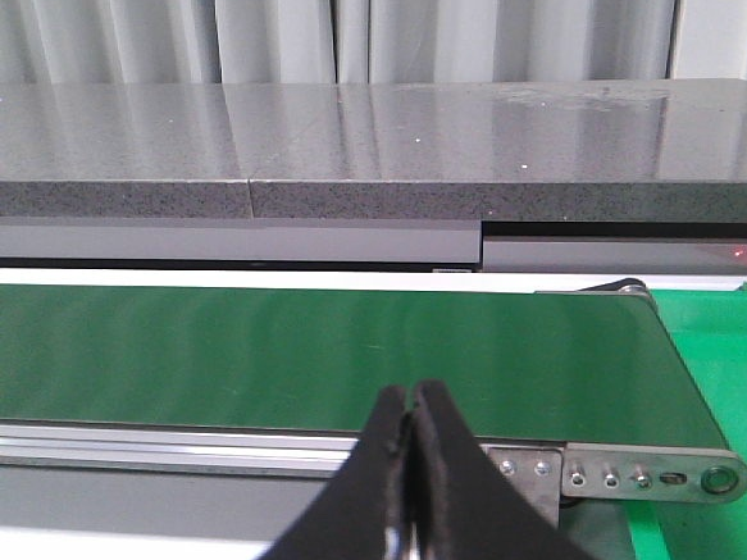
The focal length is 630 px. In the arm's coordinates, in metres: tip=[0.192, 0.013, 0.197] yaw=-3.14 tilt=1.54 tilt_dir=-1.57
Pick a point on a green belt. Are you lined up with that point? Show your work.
Green belt: at (319, 358)
Going straight down, the gripper lands: below the picture
Error right in the picture: about -0.056 m
Error up in the picture: about 0.218 m
Picture right, in the arm's axes = (cos(yaw), sin(yaw)) = (cos(-3.14), sin(-3.14)) = (-1.000, -0.002)
Picture up, in the arm's axes = (-sin(yaw), cos(yaw)) = (0.002, -1.000)
Move = error right * picture right + error up * picture up = -0.056 * (-1.000, -0.002) + 0.218 * (0.002, -1.000) = (0.056, -0.218) m
Target = tip + move = (0.192, 0.013) + (0.056, -0.218) = (0.248, -0.205) m
Length of the move = sqrt(0.056^2 + (-0.218)^2) = 0.225 m
Lined up (within 0.02 m)? 0.225 >= 0.02, so no
